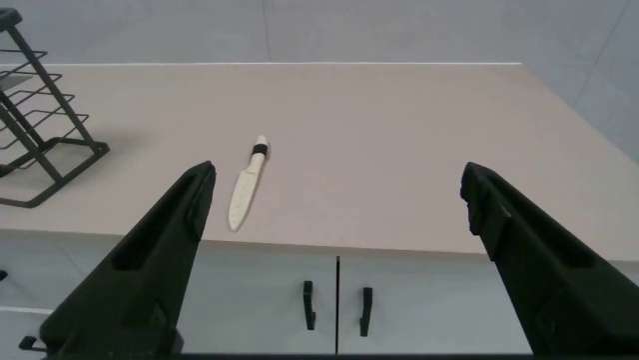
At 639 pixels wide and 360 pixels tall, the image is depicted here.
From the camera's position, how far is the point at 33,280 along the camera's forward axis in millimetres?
523

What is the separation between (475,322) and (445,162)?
0.228 meters

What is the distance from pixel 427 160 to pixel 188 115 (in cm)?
39.8

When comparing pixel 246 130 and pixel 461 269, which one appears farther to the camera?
pixel 246 130

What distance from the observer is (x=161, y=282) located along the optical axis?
7.9cm

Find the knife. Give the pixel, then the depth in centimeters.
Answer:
(248, 190), 41.3 centimeters

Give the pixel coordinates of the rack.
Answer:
[41, 119]

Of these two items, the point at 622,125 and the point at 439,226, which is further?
the point at 622,125

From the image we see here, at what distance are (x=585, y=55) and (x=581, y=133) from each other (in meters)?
0.425

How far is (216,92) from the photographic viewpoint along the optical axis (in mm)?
615

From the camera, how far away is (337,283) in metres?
0.435

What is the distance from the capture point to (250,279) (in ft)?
1.444

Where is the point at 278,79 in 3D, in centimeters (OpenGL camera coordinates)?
(-7.9, 19.9, -65.3)

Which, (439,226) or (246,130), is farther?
(246,130)

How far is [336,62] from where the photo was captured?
2.325 ft

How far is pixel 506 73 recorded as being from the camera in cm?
67.0

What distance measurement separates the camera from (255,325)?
53.1 centimetres

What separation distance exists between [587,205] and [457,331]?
0.244 metres

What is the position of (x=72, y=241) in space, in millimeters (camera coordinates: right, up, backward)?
(-311, -80, -410)
